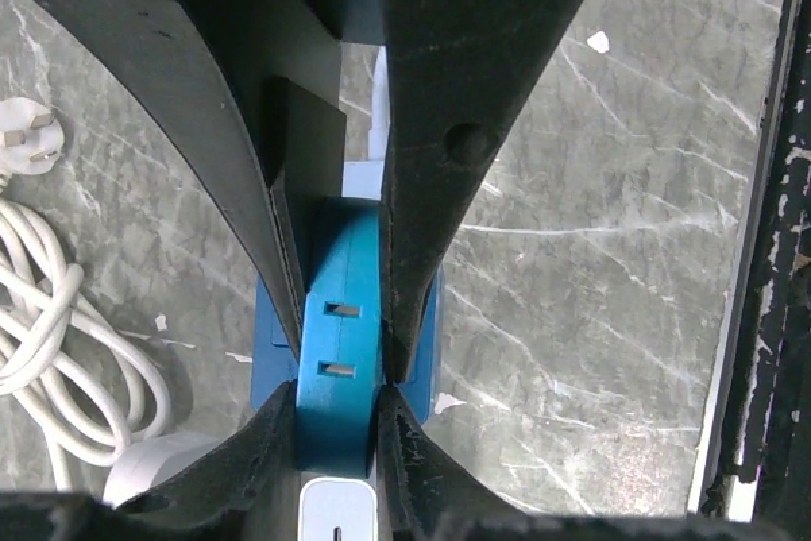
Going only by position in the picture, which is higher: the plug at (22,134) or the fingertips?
The plug at (22,134) is higher in the picture.

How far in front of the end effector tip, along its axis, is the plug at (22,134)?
About 156 mm, forward only.

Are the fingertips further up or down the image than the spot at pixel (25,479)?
The fingertips are further up in the image.

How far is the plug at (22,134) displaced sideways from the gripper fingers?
Maybe 156 mm left.

